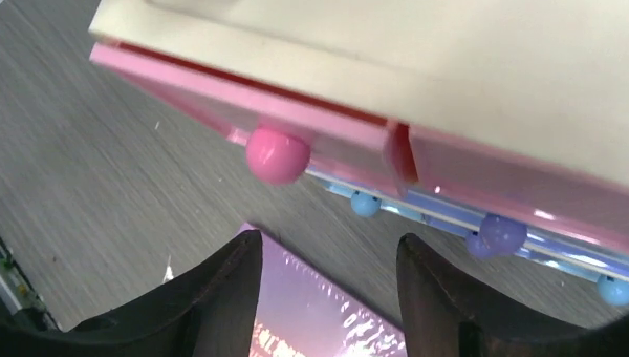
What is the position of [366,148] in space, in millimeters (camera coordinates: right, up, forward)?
(11, 6, 96)

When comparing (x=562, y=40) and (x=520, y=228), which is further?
(x=520, y=228)

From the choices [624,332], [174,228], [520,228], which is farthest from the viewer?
[174,228]

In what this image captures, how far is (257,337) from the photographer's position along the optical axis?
318 millimetres

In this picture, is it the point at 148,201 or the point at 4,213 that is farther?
the point at 4,213

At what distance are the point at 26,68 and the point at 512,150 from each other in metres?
0.465

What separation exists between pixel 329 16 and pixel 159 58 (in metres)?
0.041

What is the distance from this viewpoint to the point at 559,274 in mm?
285

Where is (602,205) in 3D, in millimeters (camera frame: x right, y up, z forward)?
(61, -6, 93)

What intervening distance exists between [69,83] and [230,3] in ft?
1.209

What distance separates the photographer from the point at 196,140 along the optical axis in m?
0.368

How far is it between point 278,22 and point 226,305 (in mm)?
62

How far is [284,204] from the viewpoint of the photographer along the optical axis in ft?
1.116

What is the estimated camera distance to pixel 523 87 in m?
0.083

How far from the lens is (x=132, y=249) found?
36.5cm

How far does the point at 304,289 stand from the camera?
322 mm

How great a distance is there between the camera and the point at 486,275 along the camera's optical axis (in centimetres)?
29.6

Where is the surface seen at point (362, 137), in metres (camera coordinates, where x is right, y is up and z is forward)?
(0.010, 0.008, 0.092)

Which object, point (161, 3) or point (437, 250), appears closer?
point (161, 3)

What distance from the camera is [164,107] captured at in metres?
0.381

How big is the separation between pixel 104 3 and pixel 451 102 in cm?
8.4

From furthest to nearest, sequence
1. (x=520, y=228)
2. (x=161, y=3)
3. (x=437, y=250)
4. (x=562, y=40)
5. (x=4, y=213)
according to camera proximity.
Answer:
1. (x=4, y=213)
2. (x=437, y=250)
3. (x=520, y=228)
4. (x=161, y=3)
5. (x=562, y=40)

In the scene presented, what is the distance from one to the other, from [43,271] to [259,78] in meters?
0.371
